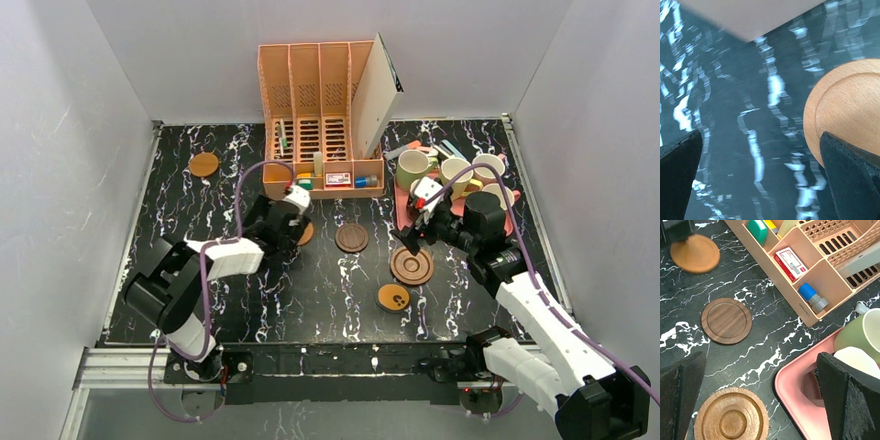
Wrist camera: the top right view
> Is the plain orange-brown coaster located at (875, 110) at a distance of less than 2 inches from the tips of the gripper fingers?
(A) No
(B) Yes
(A) No
